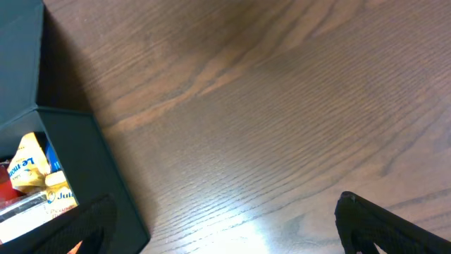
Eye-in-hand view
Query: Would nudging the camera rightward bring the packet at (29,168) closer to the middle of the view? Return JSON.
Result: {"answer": "no"}
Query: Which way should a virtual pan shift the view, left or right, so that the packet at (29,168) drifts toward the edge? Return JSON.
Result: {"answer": "right"}
